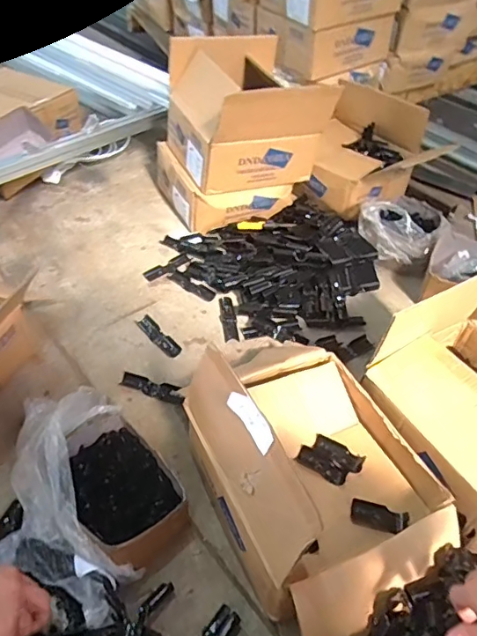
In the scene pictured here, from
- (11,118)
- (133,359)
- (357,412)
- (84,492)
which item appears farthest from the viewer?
(11,118)

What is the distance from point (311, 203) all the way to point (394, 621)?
1049mm

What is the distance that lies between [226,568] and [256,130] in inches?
35.14

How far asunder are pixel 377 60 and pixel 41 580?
1.568m

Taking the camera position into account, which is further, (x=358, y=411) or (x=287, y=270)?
(x=287, y=270)

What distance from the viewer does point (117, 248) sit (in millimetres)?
1271

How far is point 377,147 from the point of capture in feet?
4.718

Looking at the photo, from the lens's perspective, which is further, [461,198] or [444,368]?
[461,198]

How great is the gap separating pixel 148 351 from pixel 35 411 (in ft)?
0.905

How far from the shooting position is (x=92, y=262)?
123.3cm

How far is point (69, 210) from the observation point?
135.2 centimetres

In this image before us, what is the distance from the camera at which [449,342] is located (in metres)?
0.986

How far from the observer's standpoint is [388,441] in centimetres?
80.1

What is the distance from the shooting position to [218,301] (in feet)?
3.748

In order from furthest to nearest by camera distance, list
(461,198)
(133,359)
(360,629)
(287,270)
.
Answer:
1. (461,198)
2. (287,270)
3. (133,359)
4. (360,629)

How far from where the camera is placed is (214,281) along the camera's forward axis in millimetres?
1181

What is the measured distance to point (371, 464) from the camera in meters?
0.800

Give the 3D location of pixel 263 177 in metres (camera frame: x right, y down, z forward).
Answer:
(0.064, -0.356, 1.273)

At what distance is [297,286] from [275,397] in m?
0.362

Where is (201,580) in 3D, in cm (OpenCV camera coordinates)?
(-5.5, 38.4, 73.4)

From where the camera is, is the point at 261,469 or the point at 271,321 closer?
the point at 261,469

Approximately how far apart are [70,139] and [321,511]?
1159 mm

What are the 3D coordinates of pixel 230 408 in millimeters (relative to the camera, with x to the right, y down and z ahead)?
(-11, 122, 678)
